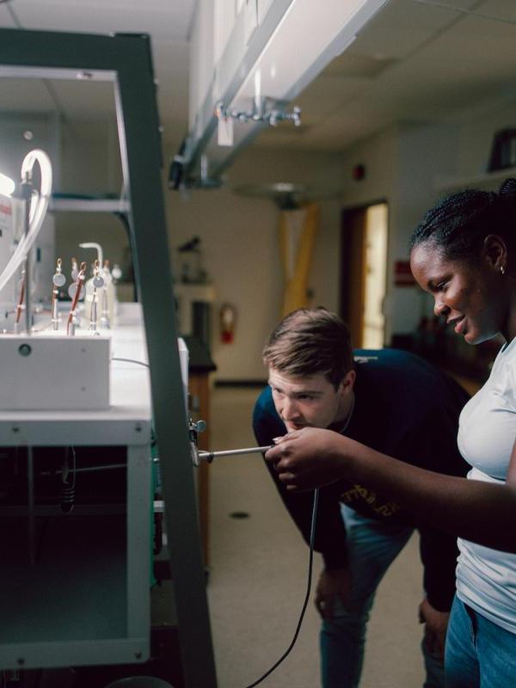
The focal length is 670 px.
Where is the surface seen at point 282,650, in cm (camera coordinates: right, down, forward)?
(8, 104, 227)

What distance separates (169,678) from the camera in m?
1.56

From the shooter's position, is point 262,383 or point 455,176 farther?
point 262,383

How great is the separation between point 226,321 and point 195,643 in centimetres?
615

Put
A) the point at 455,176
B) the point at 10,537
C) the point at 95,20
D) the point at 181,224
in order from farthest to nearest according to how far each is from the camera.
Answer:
the point at 181,224 > the point at 455,176 > the point at 95,20 > the point at 10,537

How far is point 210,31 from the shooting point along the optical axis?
8.25ft

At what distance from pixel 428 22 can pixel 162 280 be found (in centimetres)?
294

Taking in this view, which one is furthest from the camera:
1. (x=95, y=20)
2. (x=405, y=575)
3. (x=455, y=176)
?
(x=455, y=176)

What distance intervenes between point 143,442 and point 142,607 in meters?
0.21

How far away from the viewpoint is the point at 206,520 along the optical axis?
2799mm

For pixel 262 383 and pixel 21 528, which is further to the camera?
pixel 262 383

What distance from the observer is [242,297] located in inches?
276

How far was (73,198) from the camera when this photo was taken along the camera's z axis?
277cm

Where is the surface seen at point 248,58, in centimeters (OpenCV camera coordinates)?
(-2, -71, 168)

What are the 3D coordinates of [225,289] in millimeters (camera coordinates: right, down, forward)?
(-335, -567, 6980)

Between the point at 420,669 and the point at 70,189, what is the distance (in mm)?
5501

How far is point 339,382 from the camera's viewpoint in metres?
1.45

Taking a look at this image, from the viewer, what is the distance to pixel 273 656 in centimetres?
224

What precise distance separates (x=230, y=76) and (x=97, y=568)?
139 centimetres

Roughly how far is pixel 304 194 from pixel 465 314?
599cm

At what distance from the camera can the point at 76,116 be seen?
5527 millimetres

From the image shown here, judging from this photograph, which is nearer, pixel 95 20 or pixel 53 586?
pixel 53 586

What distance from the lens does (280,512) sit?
3.58 meters
